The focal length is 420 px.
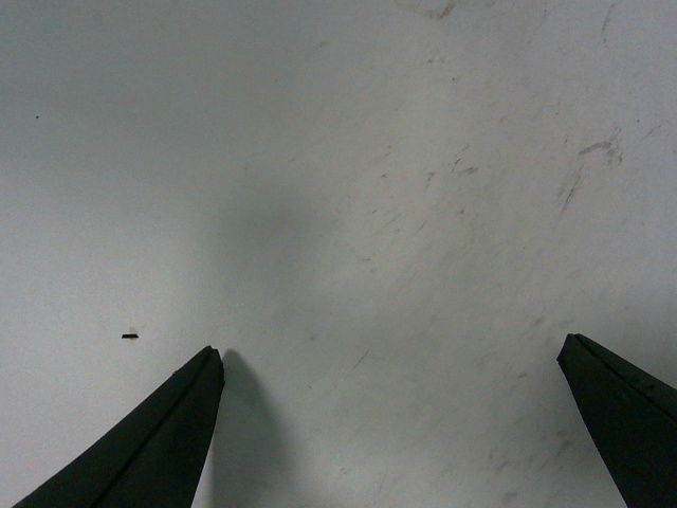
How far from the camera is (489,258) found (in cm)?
11.0

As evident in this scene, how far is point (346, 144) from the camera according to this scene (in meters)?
0.116

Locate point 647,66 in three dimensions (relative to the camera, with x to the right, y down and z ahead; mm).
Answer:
(90, -56, 122)

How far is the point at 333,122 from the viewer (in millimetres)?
117

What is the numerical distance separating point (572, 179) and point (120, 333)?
0.415ft

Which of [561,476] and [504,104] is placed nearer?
[561,476]

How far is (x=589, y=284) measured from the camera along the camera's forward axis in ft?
0.355

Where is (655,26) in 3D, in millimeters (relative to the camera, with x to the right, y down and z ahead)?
(94, -69, 124)

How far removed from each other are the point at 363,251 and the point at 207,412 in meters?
0.053

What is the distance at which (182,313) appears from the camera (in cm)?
10.7

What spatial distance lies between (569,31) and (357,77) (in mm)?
66

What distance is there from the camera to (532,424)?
0.332 ft

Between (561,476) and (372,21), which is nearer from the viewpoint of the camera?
(561,476)

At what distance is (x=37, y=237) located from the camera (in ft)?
0.375

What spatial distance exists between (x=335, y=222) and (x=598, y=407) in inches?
2.83

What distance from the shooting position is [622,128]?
0.386ft

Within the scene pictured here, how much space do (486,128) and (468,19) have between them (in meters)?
0.036

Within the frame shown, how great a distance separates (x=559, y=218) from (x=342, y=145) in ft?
0.202

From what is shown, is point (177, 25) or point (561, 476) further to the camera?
point (177, 25)

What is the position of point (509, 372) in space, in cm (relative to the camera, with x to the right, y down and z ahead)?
(4.2, 2.8, 10.4)

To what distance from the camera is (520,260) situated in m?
0.109
